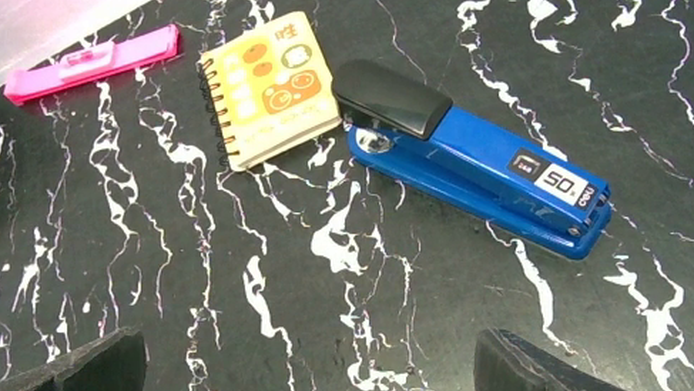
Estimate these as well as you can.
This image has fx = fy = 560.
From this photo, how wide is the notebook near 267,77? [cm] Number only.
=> 8.1
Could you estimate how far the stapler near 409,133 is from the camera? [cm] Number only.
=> 26.8
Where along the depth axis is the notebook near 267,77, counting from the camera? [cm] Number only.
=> 37.0
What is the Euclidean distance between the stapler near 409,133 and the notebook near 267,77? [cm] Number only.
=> 14.5
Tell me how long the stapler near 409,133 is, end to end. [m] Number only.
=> 0.147
